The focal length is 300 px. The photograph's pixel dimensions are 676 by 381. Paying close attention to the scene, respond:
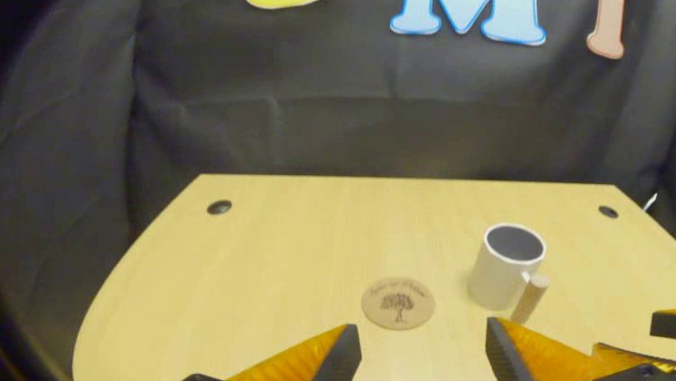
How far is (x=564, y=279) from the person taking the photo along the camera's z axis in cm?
34.1

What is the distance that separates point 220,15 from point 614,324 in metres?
1.18

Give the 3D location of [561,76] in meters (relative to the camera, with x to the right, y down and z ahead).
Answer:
(0.571, -0.367, 0.555)

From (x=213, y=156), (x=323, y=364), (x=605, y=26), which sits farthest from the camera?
(x=213, y=156)

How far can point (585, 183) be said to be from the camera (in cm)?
69.7

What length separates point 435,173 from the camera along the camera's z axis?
80.5cm

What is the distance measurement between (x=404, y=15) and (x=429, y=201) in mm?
539

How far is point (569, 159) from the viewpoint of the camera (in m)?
0.67

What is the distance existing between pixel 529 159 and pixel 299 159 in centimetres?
68.6

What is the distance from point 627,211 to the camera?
48.1 centimetres

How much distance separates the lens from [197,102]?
79.6 cm

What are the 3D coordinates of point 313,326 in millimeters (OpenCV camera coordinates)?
(-41, 192, 333)

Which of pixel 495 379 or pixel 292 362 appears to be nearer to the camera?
pixel 292 362

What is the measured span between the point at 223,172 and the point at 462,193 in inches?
28.62

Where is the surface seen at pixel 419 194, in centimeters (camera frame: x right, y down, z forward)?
(18.0, 1.0, 62.8)

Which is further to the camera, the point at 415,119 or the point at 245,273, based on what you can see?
the point at 415,119

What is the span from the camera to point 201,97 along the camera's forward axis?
0.79 m

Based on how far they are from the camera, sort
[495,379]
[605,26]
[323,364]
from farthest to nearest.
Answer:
[605,26] → [495,379] → [323,364]

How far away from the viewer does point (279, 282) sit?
1.367 ft

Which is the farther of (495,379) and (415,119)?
(415,119)

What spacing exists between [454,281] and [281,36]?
766 mm

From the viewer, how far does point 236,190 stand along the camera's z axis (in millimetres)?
695

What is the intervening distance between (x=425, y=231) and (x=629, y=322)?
411 mm
